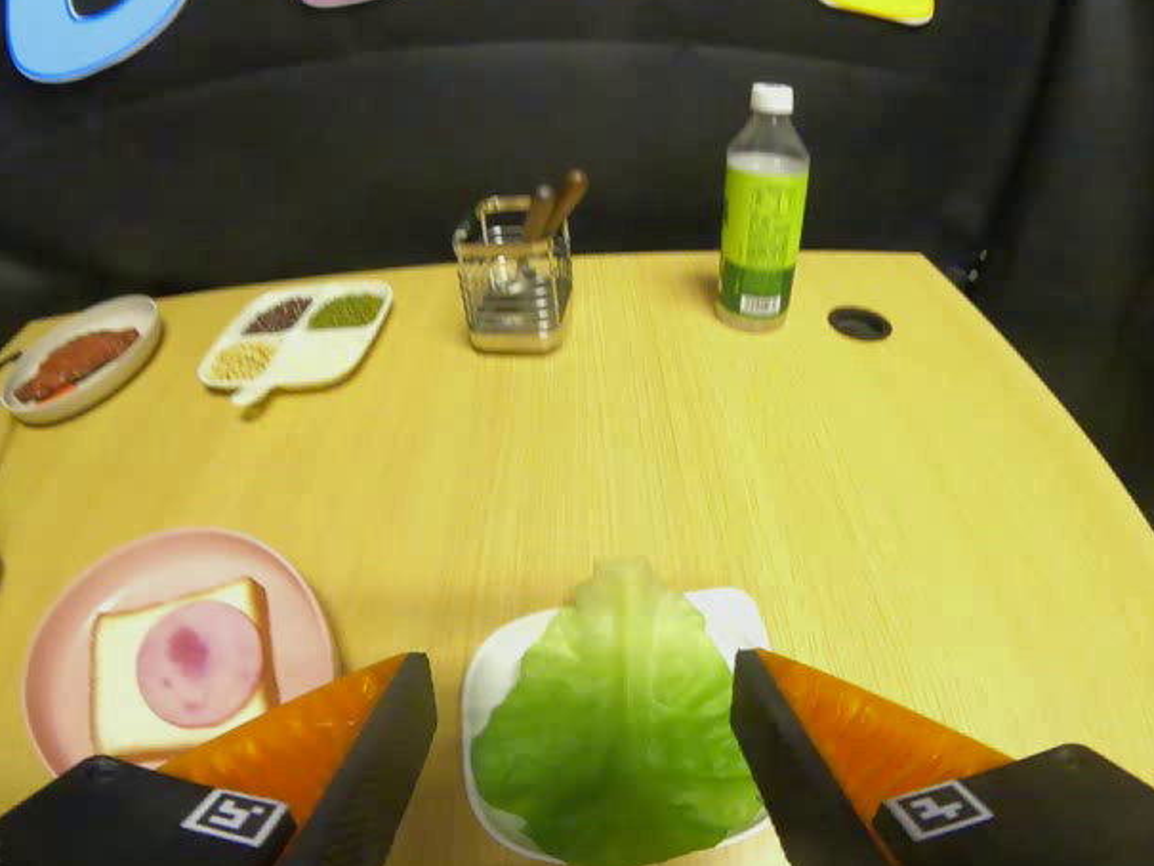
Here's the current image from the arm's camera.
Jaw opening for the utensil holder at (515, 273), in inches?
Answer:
about 3.3in
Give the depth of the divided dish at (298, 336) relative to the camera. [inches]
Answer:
about 19.9in
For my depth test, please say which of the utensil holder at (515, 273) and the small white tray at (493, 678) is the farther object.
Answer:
the utensil holder
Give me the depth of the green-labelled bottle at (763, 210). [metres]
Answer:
about 0.413m
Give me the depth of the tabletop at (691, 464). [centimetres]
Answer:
about 37.4cm
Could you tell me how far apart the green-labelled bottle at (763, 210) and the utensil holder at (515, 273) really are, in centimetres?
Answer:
about 18.7cm
